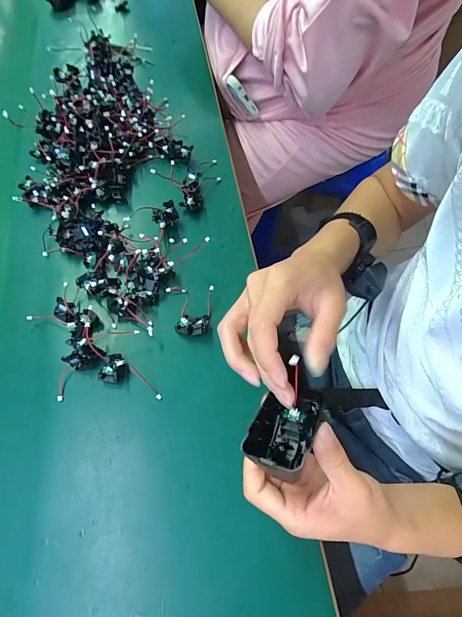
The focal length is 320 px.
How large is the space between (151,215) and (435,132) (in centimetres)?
30.9

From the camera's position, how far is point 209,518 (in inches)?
10.97

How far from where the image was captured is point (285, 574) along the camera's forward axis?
0.260m

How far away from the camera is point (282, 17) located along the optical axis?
0.457 m

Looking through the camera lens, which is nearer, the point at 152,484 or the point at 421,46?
the point at 152,484

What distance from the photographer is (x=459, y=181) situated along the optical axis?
0.263 m

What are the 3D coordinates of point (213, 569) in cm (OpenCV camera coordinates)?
(-1.5, 22.4, 26.1)

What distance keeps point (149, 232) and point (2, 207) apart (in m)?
0.694

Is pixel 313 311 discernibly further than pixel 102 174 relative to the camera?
No

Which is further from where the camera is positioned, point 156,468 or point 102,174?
point 102,174

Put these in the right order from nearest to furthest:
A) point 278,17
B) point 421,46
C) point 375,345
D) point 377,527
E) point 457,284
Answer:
point 377,527 < point 457,284 < point 375,345 < point 278,17 < point 421,46

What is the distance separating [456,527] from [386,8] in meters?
0.571

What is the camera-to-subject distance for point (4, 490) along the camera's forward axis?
0.291 m

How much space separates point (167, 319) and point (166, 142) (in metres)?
0.268

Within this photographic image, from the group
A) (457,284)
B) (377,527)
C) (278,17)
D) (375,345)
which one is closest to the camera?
(377,527)

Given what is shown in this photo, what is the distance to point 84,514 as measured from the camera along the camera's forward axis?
27.8cm

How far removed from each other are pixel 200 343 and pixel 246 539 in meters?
0.193

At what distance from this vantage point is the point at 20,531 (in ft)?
0.895

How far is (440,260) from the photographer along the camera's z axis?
0.308m

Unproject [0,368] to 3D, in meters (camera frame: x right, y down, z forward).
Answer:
(-0.245, 0.065, 0.349)

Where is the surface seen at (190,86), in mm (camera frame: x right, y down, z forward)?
(-68, -369, 577)

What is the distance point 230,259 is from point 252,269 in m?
0.030

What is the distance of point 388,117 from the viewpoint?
0.616m
